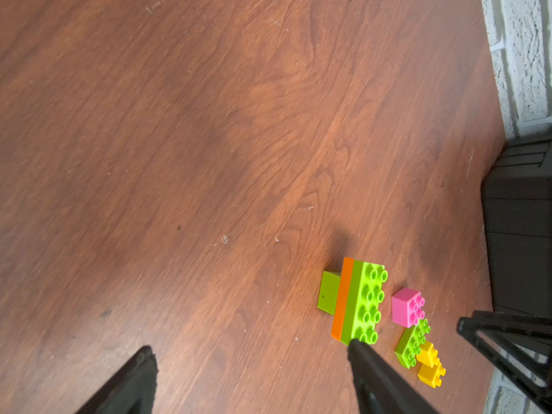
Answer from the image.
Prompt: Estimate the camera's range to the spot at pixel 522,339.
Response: 248 mm.

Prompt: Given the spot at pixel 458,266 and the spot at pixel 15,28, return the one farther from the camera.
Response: The spot at pixel 458,266.

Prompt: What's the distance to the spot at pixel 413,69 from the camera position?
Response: 310 mm.

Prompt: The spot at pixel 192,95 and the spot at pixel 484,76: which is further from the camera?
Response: The spot at pixel 484,76.

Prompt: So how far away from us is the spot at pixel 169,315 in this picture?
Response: 144 mm.

